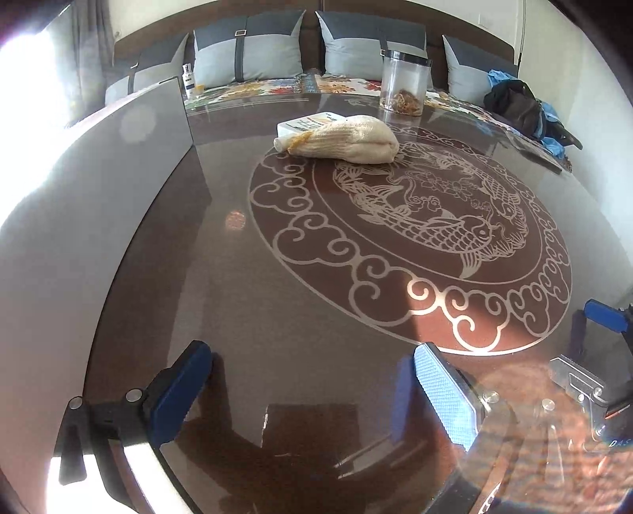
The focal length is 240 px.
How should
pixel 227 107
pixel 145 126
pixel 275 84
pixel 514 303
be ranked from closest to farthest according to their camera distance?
pixel 514 303
pixel 145 126
pixel 227 107
pixel 275 84

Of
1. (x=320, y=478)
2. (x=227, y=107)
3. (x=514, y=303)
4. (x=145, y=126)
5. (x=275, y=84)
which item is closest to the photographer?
(x=320, y=478)

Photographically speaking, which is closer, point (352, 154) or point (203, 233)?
point (203, 233)

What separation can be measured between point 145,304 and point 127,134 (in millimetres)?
140

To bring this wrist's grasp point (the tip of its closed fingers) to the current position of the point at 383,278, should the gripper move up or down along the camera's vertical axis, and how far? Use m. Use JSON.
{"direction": "up", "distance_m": 0.032}

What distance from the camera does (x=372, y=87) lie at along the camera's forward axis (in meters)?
0.723

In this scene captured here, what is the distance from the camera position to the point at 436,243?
0.509 feet

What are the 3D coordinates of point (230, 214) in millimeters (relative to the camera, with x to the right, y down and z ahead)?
(-60, -45, 173)

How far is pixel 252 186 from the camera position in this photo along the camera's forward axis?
0.193 m

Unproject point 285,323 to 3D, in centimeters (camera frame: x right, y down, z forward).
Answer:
(-1.2, 2.6, 12.3)

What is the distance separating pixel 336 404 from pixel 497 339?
0.343 ft

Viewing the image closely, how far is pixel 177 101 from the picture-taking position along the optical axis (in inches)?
7.72

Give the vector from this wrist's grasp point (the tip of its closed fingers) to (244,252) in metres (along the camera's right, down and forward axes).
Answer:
(-0.041, -0.048, 0.020)

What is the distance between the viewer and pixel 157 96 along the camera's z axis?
15.6 cm

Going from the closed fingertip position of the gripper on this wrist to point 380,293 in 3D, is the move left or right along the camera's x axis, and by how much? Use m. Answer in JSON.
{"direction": "right", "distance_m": 0.040}

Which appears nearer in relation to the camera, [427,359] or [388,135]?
[427,359]

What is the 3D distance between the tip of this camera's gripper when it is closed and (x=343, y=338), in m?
0.021

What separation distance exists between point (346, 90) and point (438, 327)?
0.866 metres

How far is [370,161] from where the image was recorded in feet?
0.657

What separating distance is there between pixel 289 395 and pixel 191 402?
4.5 cm

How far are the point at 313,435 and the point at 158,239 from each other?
0.552 feet

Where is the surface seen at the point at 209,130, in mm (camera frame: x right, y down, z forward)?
(-147, -210, 290)

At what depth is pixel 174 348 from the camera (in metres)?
0.113

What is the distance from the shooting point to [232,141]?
0.255 m

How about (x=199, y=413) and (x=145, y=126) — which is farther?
(x=145, y=126)

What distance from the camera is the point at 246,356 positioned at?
0.112 meters

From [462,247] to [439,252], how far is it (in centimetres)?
2.4
